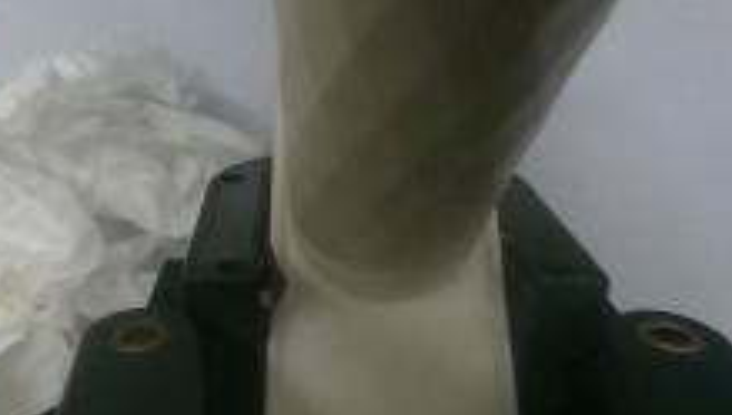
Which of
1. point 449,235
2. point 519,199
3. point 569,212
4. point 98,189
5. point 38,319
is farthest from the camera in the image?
point 569,212

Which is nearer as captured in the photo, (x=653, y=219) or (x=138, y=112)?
(x=138, y=112)

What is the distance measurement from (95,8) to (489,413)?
0.538 feet

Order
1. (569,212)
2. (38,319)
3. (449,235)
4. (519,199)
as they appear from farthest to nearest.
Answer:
(569,212) > (38,319) > (519,199) > (449,235)

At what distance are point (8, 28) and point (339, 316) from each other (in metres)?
0.153

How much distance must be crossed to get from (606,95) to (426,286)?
0.138m

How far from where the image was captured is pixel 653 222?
0.189 metres

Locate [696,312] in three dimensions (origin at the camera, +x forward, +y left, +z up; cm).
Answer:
(18.1, -7.7, -2.5)

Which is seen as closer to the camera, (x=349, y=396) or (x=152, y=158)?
(x=349, y=396)

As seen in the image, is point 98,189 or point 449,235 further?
point 98,189

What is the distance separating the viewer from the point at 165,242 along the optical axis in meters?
0.154

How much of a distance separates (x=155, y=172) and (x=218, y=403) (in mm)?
77

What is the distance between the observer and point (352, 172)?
0.210 feet

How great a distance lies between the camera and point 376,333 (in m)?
0.081

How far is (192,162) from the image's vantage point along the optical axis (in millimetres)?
149

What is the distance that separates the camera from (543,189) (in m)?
0.188

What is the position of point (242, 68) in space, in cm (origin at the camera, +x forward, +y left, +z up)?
(19.1, 3.3, 3.7)

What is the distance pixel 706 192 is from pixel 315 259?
144mm

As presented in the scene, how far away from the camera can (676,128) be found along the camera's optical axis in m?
0.201

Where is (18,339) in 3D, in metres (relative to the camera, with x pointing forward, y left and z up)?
(0.104, 0.052, -0.020)

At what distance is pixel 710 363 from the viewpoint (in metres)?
0.073

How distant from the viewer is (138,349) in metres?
0.071

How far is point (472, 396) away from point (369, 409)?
1.1 centimetres
